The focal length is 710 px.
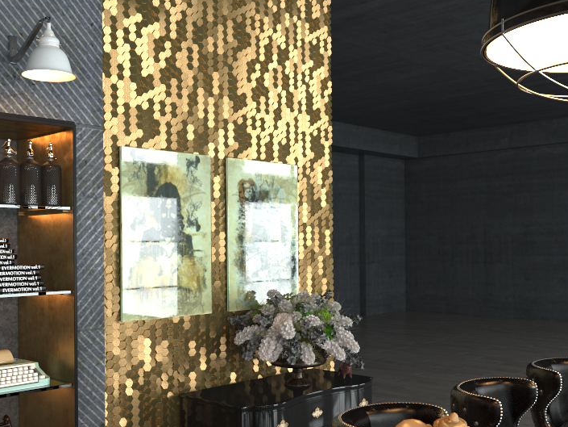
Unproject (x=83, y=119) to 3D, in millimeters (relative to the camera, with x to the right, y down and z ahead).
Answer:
(-1098, -515, 3951)

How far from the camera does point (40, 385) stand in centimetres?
371

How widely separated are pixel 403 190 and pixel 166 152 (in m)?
14.0

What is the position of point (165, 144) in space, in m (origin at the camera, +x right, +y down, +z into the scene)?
(-0.77, -0.45, 4.66)

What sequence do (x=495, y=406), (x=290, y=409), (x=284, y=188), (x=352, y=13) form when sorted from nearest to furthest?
(x=495, y=406), (x=290, y=409), (x=284, y=188), (x=352, y=13)

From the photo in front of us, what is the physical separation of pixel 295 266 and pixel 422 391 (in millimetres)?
3482

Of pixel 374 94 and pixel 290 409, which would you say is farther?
pixel 374 94

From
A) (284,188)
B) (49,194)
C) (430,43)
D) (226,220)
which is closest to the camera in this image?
(49,194)

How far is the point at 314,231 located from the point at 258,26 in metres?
1.62

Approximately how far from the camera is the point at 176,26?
477cm

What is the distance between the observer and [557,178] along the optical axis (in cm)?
1536

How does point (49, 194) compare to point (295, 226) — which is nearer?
point (49, 194)

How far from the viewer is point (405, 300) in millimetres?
17980

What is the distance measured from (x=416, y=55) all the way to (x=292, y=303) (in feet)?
20.3

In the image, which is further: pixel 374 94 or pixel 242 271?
pixel 374 94

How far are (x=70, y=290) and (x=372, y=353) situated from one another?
7860 mm

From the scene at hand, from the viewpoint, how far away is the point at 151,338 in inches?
178

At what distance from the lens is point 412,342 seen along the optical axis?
39.9 ft

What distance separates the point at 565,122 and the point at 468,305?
4.69 metres

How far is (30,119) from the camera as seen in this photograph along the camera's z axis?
367 cm

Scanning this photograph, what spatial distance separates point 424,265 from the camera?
1763 cm

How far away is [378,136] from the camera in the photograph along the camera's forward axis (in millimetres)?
16499

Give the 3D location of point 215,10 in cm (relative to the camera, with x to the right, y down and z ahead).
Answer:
(-47, -141, 502)
